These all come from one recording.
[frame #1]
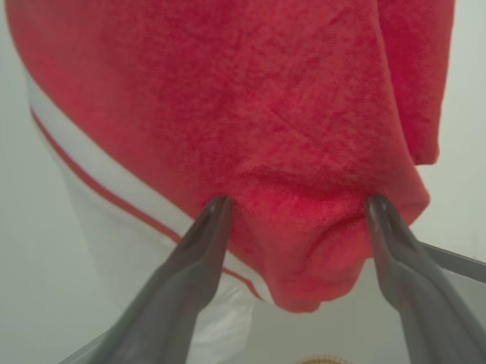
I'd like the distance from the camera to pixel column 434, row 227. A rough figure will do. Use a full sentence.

The range from the camera to pixel column 434, row 227 is 64cm.

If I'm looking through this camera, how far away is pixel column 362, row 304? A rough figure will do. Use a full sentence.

Relative to the camera, pixel column 362, row 304 sits at a depth of 70cm.

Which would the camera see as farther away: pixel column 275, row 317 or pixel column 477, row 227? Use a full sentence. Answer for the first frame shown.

Of the two, pixel column 275, row 317 and pixel column 477, row 227, the farther is pixel column 275, row 317.

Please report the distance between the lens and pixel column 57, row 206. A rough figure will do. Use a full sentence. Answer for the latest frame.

The camera sees pixel column 57, row 206 at a depth of 63cm.

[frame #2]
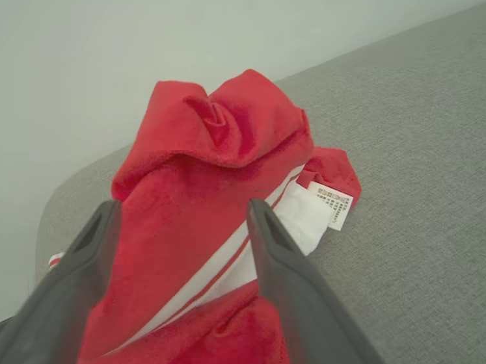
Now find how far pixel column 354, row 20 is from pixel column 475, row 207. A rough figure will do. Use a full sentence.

In the real scene, pixel column 475, row 207 and pixel column 354, row 20 are separated by 38cm, point to point.

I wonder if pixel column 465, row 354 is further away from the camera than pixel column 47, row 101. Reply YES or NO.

NO

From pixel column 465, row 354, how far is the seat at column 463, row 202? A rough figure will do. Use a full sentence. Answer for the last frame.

From pixel column 465, row 354 to the seat at column 463, row 202 it is 10cm.

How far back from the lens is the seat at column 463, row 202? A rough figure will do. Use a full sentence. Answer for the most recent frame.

The scene depth at the seat at column 463, row 202 is 24cm.

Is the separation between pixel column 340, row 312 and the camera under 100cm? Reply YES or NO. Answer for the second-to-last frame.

YES

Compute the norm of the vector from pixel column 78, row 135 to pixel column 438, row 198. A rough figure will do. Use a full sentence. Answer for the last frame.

The vector from pixel column 78, row 135 to pixel column 438, row 198 has a length of 42cm.

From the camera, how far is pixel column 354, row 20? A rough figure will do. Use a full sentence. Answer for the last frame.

The camera sees pixel column 354, row 20 at a depth of 52cm.

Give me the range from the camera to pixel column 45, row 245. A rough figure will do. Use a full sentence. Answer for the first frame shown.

The estimated depth of pixel column 45, row 245 from the camera is 64cm.

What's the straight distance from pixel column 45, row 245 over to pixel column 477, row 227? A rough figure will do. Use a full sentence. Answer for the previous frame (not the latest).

Measured point to point, pixel column 45, row 245 and pixel column 477, row 227 are 77cm apart.

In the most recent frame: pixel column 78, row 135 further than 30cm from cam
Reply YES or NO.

YES

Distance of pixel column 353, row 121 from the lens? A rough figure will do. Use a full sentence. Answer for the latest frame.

Pixel column 353, row 121 appears at a camera distance of 31cm.

